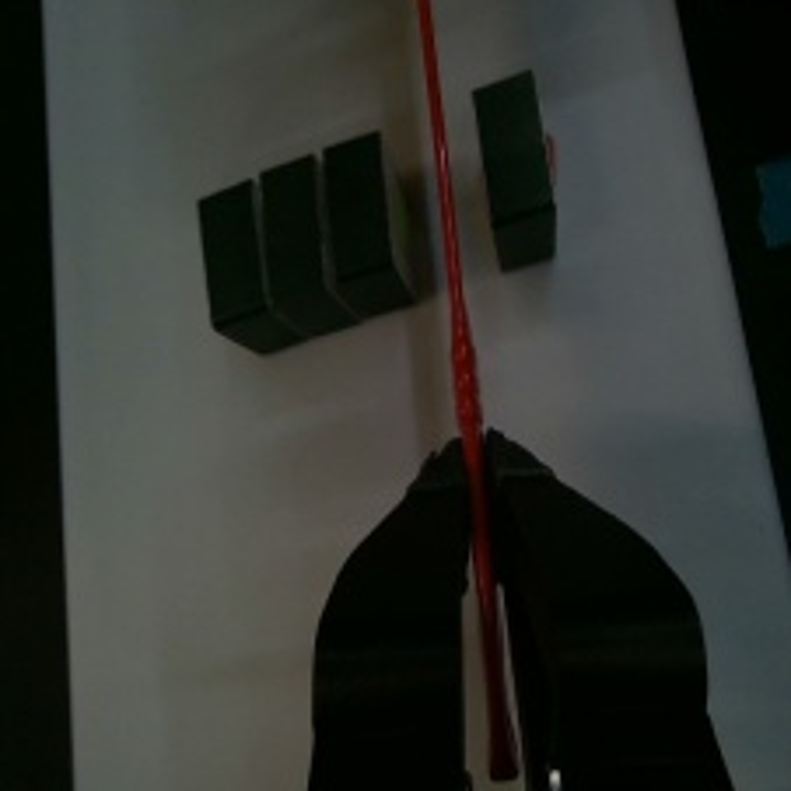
Depth of the lone block located at (512, 173) from the viewer? Use a full sentence. Answer: From the viewpoint of this photo, the lone block located at (512, 173) is 16.7 cm away.
Jaw opening for the lone block located at (512, 173)? Use a full sentence. Answer: Edge to edge, the lone block located at (512, 173) spans 1.8 cm.
